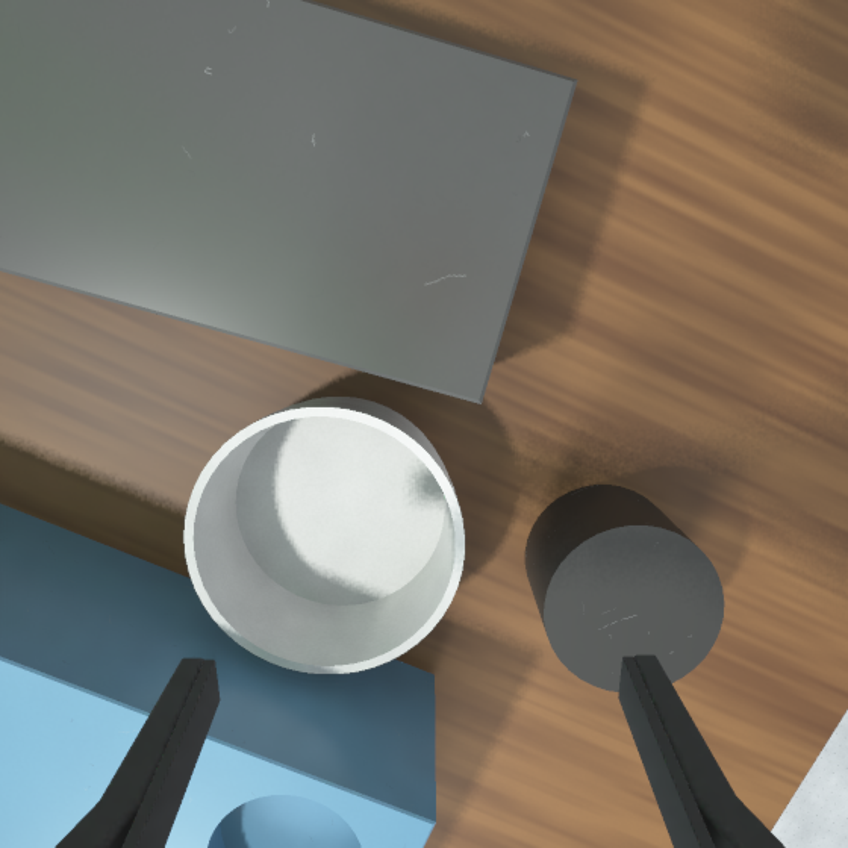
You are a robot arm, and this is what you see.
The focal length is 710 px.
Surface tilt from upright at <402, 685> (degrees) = 0 deg
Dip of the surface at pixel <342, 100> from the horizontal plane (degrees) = 0 deg
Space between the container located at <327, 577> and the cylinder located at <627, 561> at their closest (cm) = 2.1cm
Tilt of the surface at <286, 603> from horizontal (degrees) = 84 deg
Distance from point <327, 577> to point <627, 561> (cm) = 8.5cm
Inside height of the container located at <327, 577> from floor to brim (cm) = 3.0cm
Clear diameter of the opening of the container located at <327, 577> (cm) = 6.4cm
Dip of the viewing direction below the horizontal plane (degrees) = 79 deg
